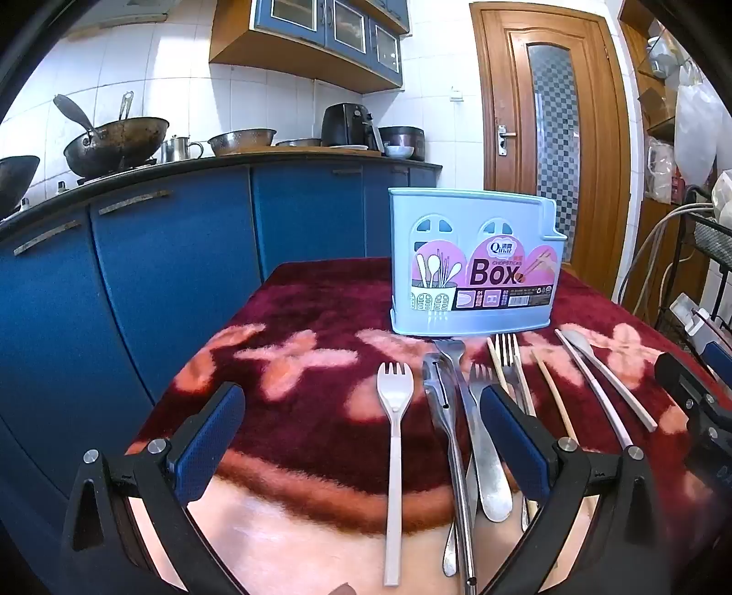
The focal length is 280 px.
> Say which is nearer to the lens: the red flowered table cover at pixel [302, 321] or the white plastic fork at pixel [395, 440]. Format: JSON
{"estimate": "white plastic fork"}
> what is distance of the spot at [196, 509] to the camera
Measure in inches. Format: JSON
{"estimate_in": 3.9}
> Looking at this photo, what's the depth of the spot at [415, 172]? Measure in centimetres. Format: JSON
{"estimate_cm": 127.0}
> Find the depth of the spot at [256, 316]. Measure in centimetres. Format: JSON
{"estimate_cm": 32.3}
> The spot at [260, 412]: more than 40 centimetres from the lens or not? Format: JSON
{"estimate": false}
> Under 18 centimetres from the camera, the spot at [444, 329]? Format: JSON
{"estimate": false}
